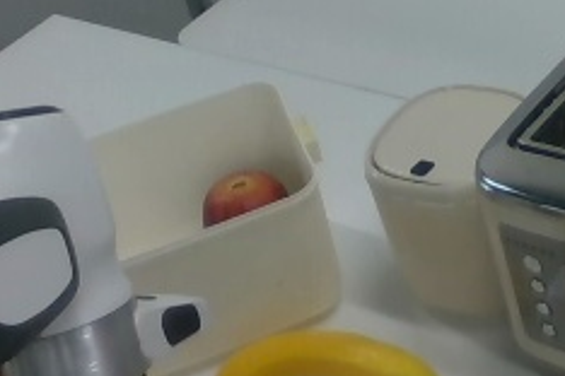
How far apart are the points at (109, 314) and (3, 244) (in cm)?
11.0
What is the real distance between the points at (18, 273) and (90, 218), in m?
0.083
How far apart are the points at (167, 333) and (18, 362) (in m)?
0.098
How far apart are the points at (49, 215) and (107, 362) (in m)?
0.104
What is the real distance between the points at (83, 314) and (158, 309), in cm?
6.3
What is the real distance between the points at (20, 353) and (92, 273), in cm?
6.2
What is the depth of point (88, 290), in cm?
87.5
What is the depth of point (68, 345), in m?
0.867
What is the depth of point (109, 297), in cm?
88.6
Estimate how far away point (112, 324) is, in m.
0.884
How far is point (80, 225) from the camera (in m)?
0.870
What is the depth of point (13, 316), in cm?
79.4
